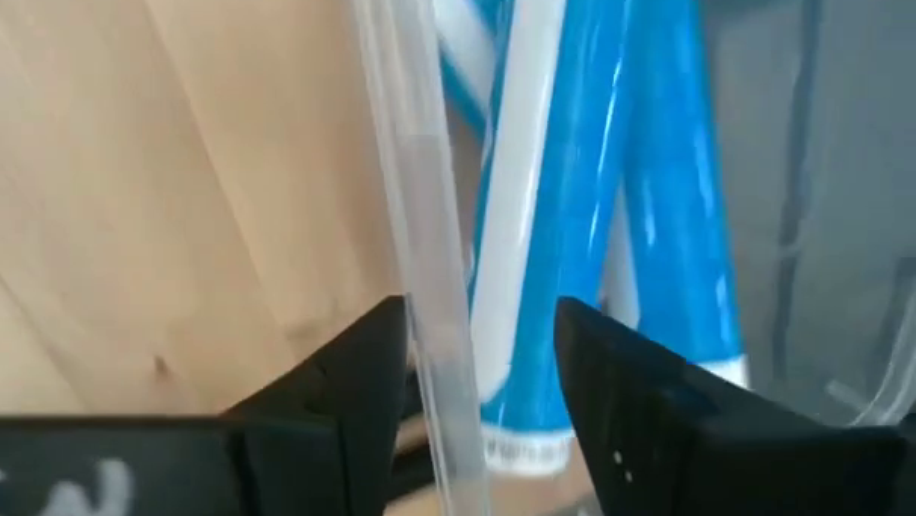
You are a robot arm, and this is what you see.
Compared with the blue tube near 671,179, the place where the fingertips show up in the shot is lower.
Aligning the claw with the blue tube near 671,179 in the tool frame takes 72mm right and 20mm up.
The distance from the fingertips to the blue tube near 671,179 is 102mm.
